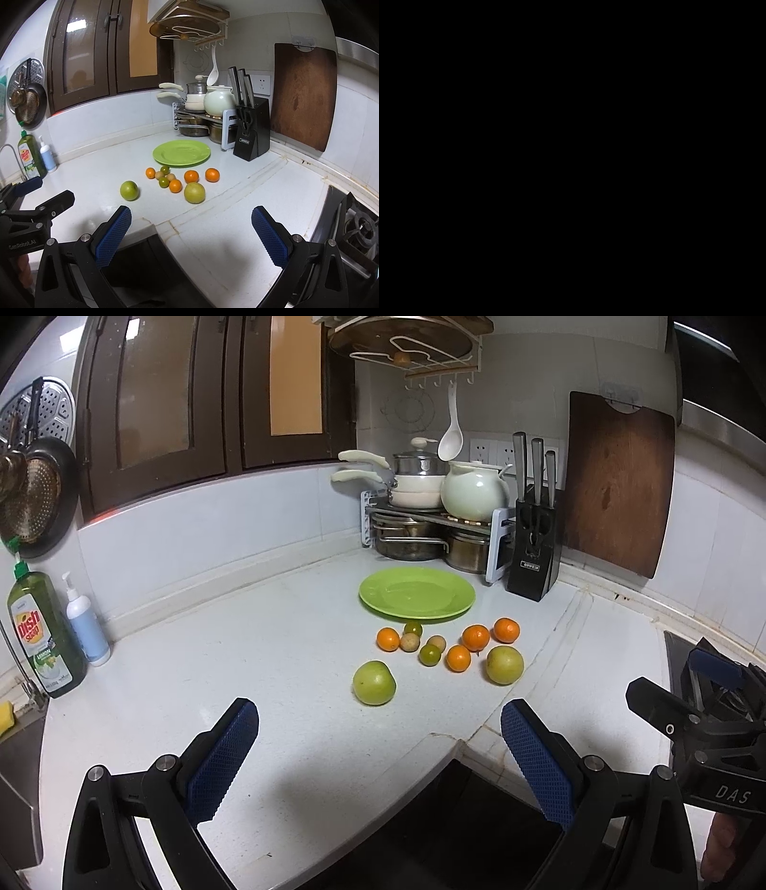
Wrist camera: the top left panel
**Compute the norm of the vector from the spot at pixel [283, 236] to the green apple at pixel [129, 190]. Reply in plain English.**
Around 336 mm.

**Is the green plate at pixel [181, 154] nearer the camera than the yellow-green apple at pixel [194, 192] is? Reply YES or NO.**
NO.

**Estimate the distance between the camera and the spot at pixel [283, 236]. Reply in plain English.**
About 67 mm.

**Check if the spot at pixel [231, 125] is closer to camera than the green apple at pixel [129, 190]. Reply YES or NO.**
NO.

**How far from the camera would you say the spot at pixel [279, 67] is? Reply in plain English.**
Roughly 403 mm.

**Compared to the spot at pixel [110, 254], how much farther from the lens is the spot at pixel [245, 229]? Reply in plain English.**
It's 200 mm deeper.

